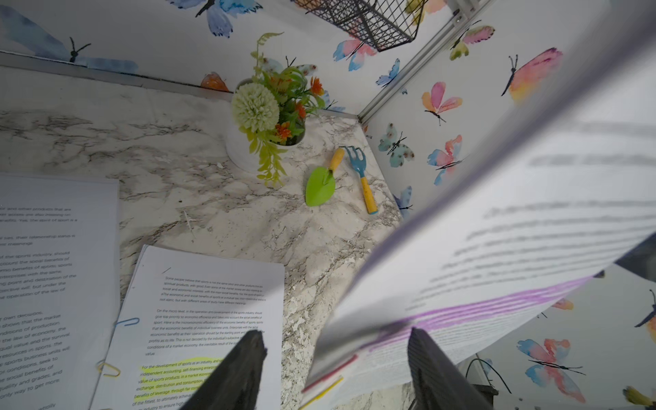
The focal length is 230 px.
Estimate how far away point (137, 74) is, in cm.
40.5
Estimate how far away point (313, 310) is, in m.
0.43
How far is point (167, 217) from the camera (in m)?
0.34
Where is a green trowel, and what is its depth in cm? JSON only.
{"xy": [319, 190], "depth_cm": 53.1}
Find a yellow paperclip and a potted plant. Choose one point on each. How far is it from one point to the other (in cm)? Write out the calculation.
Yellow paperclip: pixel (103, 363), depth ≈ 25.0 cm
Potted plant: pixel (274, 100), depth ≈ 33.3 cm
Gap in the image plane ≈ 34.8 cm
Depth gap = 33.3 - 25.0 = 8.3 cm
Straight-line distance = √(gap in the image plane² + depth gap²) = √(34.8² + 8.3²) = 35.8 cm
